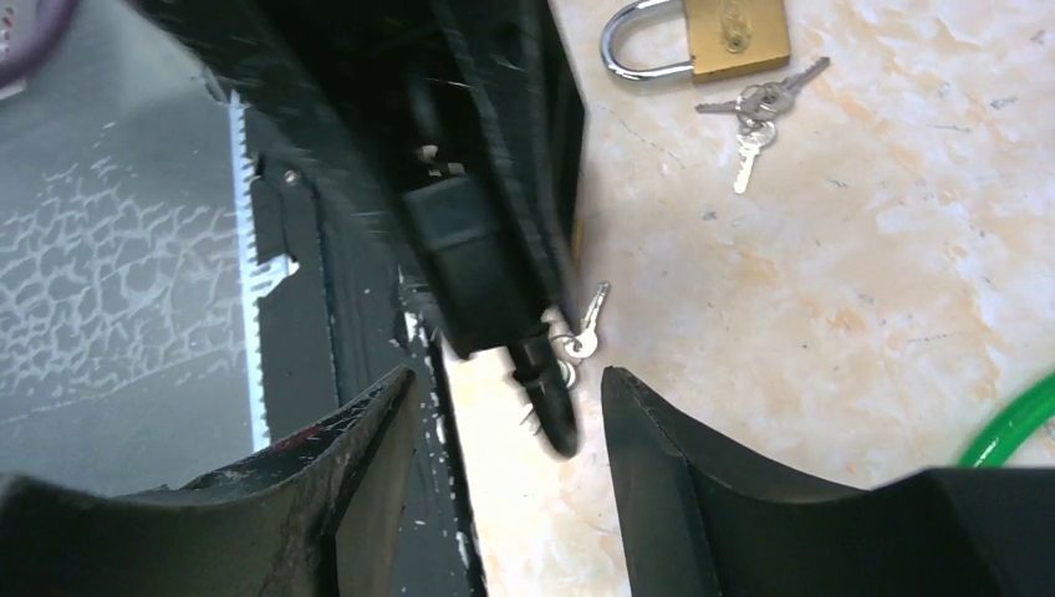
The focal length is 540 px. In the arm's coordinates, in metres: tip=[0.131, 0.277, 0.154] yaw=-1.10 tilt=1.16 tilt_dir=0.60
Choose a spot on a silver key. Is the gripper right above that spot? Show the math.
Silver key: pixel (753, 139)
Spot straight below the gripper: (518, 378)
Error right in the picture: about 0.092 m
Error up in the picture: about 0.143 m
Picture right, in the arm's axes = (cos(yaw), sin(yaw)) = (cos(-1.10), sin(-1.10)) = (0.454, -0.891)
Picture up, in the arm's axes = (-sin(yaw), cos(yaw)) = (0.891, 0.454)
Move = error right * picture right + error up * picture up = 0.092 * (0.454, -0.891) + 0.143 * (0.891, 0.454) = (0.169, -0.017) m
New position = tip + move = (0.131, 0.277) + (0.169, -0.017) = (0.300, 0.260) m
Distance to move = sqrt(0.169^2 + (-0.017)^2) = 0.170 m
Lined up (within 0.02 m)? 0.170 >= 0.02, so no
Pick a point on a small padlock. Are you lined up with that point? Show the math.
Small padlock: pixel (738, 27)
Spot straight below the gripper: (518, 378)
Error right in the picture: about 0.090 m
Error up in the picture: about 0.205 m
Picture right, in the arm's axes = (cos(yaw), sin(yaw)) = (cos(-1.10), sin(-1.10)) = (0.454, -0.891)
Picture up, in the arm's axes = (-sin(yaw), cos(yaw)) = (0.891, 0.454)
Move = error right * picture right + error up * picture up = 0.090 * (0.454, -0.891) + 0.205 * (0.891, 0.454) = (0.224, 0.013) m
New position = tip + move = (0.131, 0.277) + (0.224, 0.013) = (0.355, 0.290) m
Distance to move = sqrt(0.224^2 + 0.013^2) = 0.224 m
Lined up (within 0.02 m)? 0.224 >= 0.02, so no
